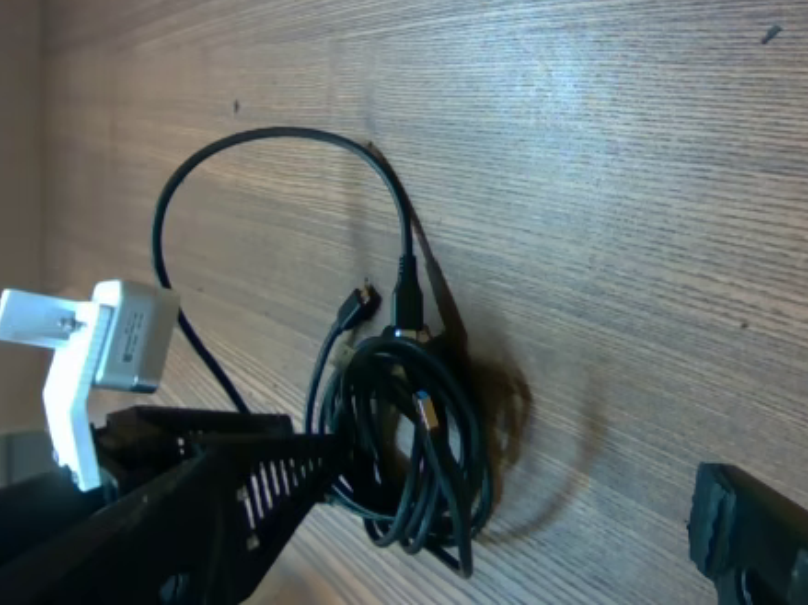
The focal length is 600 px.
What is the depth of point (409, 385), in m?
0.288
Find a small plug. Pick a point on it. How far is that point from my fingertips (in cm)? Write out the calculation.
Where the fingertips would meet: at (463, 491), depth ≈ 9.5 cm
Small plug: at (357, 309), depth ≈ 33.7 cm
Ahead = object depth − fingertip depth = 33.7 − 9.5 = 24.2 cm
Right of the fingertips ≈ -6.0 cm
Down from the fingertips ≈ -1.4 cm
Straight-line distance = √(ahead² + right² + down²) = √(24.2² + (-6.0)² + (-1.4)²) = 25.0 cm
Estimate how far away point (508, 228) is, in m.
0.270
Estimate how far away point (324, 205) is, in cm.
36.2
